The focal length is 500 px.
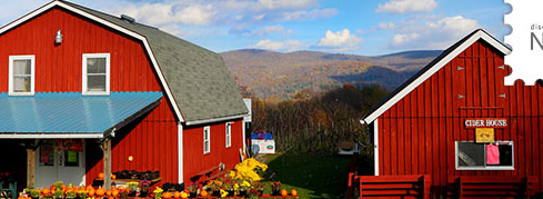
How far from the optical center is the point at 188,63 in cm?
2088

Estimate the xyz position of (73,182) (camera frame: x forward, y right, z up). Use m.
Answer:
(16.98, -6.64, -2.80)

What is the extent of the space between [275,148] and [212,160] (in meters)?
13.5

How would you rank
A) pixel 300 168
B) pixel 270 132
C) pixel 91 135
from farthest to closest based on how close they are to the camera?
pixel 270 132 > pixel 300 168 > pixel 91 135

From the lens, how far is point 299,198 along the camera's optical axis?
1660cm

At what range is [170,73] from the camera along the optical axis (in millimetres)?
17809

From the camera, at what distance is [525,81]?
14.6 meters

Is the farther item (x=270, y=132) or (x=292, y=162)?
(x=270, y=132)

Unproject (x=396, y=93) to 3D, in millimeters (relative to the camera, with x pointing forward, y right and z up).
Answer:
(15561, 3914, 173)

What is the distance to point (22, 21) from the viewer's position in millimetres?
18002

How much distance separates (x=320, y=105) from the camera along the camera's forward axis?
4224cm

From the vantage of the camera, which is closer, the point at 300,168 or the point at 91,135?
the point at 91,135

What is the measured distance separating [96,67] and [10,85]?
3.33m

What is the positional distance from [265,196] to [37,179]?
30.0 ft

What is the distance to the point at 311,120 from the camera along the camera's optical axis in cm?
3530

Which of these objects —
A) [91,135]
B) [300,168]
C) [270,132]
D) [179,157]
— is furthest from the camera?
[270,132]

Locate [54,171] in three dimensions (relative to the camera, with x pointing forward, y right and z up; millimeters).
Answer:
(17096, -7324, -2441)

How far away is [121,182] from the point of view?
15.8 meters

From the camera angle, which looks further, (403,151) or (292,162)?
(292,162)

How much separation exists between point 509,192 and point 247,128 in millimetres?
16457

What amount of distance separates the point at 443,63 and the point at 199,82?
32.3 feet

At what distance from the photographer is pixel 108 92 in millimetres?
17630

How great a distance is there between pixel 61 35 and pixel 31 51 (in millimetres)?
1365
